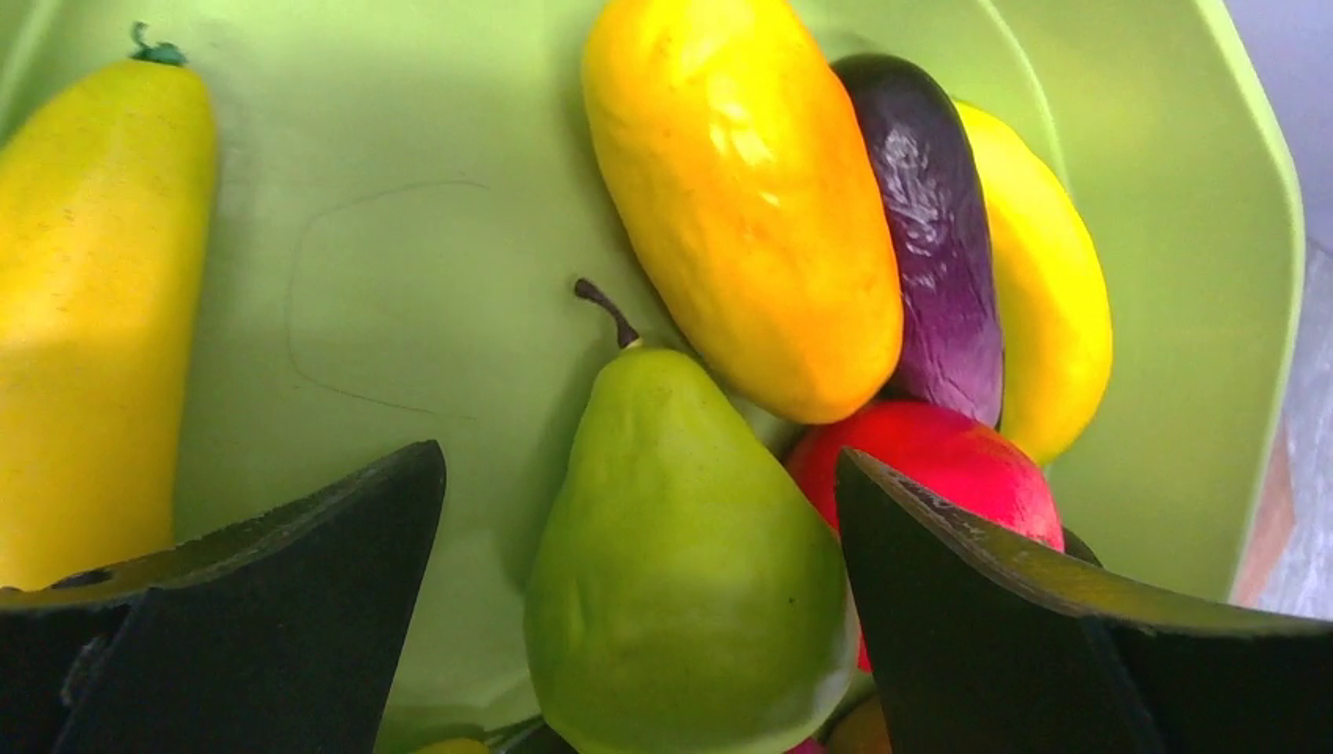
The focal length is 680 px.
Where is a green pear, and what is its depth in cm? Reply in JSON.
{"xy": [692, 619], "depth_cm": 12.0}
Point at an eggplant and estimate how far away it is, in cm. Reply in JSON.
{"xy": [951, 362], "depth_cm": 19.2}
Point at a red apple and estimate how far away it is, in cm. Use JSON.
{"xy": [951, 454], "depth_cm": 16.9}
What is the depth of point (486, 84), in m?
0.147
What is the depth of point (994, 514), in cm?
16.2
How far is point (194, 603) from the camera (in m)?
0.071
